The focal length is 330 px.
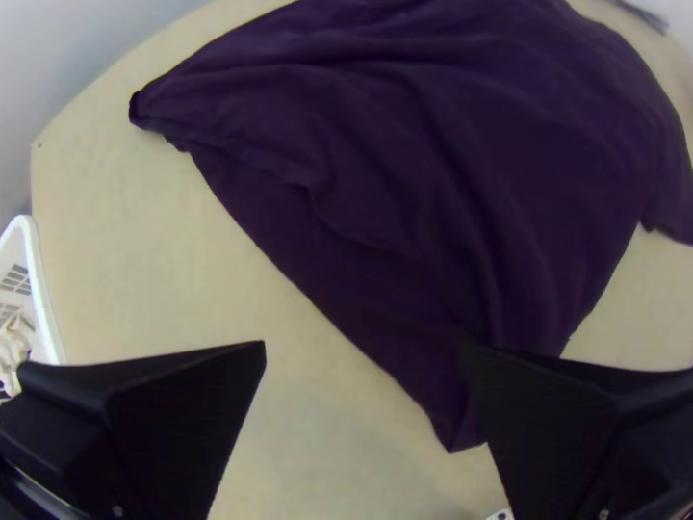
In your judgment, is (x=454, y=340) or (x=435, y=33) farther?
(x=435, y=33)

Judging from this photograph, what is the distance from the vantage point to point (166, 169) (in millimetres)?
274

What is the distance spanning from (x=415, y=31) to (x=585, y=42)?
0.225 meters

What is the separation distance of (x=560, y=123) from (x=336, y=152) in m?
0.215

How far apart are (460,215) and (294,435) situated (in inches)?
8.31

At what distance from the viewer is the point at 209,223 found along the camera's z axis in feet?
0.852

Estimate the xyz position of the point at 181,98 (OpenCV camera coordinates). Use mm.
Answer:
(-162, -157, 268)

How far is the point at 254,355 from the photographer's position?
0.325 feet

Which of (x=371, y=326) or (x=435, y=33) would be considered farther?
(x=435, y=33)

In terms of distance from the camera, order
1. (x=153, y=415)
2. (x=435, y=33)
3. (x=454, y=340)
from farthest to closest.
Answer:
(x=435, y=33)
(x=454, y=340)
(x=153, y=415)

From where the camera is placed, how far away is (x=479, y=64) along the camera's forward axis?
0.857ft

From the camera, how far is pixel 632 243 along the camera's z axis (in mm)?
240

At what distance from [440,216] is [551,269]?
10.2cm

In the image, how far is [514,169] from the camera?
0.246 metres

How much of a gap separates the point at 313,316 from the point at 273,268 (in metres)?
0.048

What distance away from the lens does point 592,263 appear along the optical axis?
0.757ft

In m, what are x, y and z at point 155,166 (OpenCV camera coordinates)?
(-0.186, -0.091, 0.275)

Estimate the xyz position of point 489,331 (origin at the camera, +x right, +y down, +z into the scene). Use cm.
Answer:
(10.6, 5.3, 22.7)

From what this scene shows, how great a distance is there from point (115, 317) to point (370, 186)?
25.3 cm

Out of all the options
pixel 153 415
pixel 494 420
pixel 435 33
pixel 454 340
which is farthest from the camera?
pixel 435 33

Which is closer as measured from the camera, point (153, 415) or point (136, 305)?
point (153, 415)

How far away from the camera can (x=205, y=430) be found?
0.224 ft

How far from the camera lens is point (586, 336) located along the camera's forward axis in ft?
0.742
